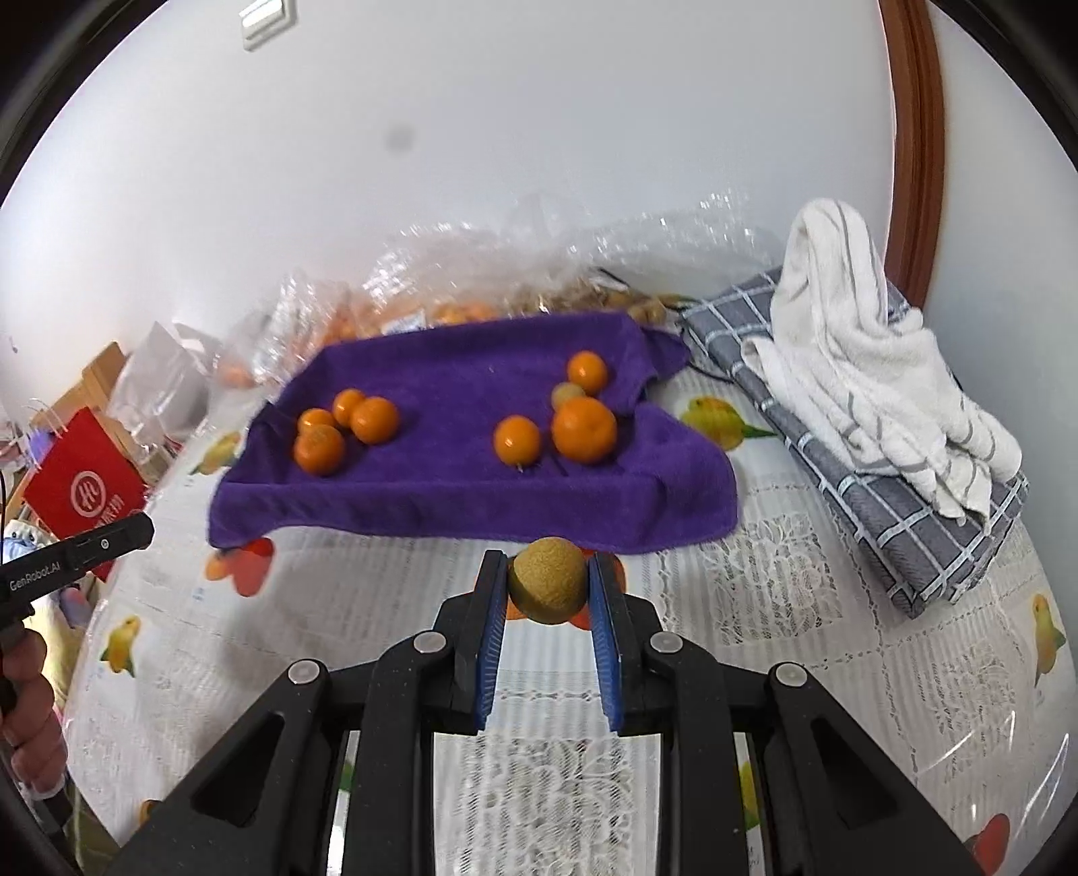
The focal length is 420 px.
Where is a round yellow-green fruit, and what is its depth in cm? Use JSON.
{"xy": [548, 587], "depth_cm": 10.7}
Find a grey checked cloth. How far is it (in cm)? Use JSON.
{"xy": [897, 513], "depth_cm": 18.2}
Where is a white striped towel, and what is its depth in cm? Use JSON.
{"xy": [870, 364], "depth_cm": 20.6}
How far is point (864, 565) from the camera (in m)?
0.191
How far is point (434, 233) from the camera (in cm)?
40.0
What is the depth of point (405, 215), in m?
0.425
